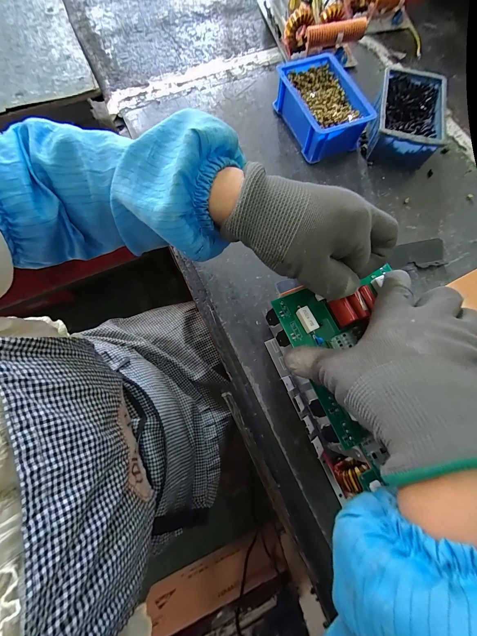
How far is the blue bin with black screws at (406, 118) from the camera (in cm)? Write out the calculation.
Edges: (406, 68), (406, 170)
Physical size: about 16.2 cm
Apparent size = 170 - 68 = 102 px
Focal length: about 260 px
Distance from the camera = focal length * physical size / apparent size = 260 * 16.2 / 102 = 41.3 cm
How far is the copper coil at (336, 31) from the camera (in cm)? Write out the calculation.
Edges: (305, 38), (366, 27)
Physical size: about 10.4 cm
Apparent size = sqrt((366 - 305)^2 + (38 - 27)^2) = 62 px
Distance from the camera = focal length * physical size / apparent size = 260 * 10.4 / 62 = 43.6 cm
